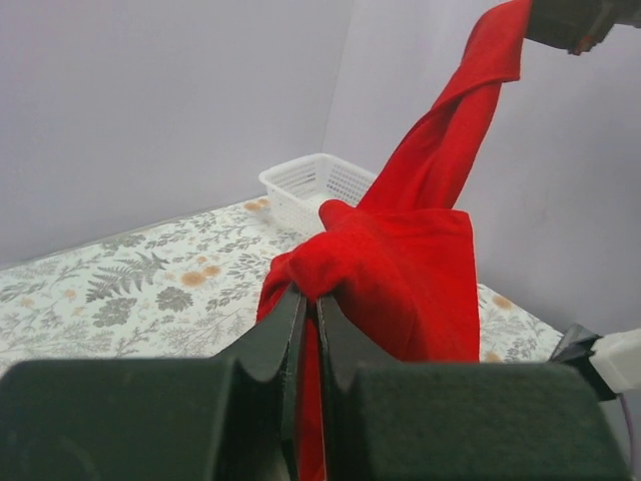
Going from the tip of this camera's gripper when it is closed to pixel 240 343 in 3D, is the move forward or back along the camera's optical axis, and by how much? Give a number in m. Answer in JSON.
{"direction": "back", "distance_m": 0.062}

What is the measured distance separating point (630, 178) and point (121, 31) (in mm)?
878

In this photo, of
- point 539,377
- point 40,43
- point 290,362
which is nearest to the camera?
point 539,377

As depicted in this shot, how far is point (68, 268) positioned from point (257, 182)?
483 mm

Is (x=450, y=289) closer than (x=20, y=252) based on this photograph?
Yes

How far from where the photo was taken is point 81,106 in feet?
2.08

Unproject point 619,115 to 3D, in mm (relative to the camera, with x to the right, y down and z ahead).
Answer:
(512, -214, 648)

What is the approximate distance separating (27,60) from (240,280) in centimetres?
46.2

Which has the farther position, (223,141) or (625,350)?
(223,141)

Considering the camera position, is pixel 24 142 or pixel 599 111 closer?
pixel 24 142

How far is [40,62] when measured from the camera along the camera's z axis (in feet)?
1.86

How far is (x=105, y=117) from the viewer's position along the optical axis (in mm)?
667

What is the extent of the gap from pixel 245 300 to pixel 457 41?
0.67 m

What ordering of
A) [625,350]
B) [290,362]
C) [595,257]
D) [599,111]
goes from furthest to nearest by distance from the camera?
[595,257] > [599,111] > [625,350] > [290,362]

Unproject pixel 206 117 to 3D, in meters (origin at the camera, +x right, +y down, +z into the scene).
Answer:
(-0.219, -0.261, 0.809)

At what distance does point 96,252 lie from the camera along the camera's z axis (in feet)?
2.36

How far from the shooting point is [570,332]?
2.541ft

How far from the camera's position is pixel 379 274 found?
0.472ft

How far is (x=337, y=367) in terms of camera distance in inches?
2.83

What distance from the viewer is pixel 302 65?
3.009 ft

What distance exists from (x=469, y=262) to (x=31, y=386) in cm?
20.1

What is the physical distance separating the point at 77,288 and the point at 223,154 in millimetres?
415

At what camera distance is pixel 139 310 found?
0.63 meters

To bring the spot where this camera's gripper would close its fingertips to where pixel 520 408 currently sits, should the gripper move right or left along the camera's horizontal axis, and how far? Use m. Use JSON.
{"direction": "right", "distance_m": 0.018}

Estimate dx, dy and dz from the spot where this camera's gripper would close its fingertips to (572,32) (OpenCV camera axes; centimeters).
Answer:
(26.0, -22.9, 23.7)

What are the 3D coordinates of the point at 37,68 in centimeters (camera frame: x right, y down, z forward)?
(-40.3, -25.7, 56.8)

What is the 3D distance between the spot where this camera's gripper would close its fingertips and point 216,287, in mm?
580
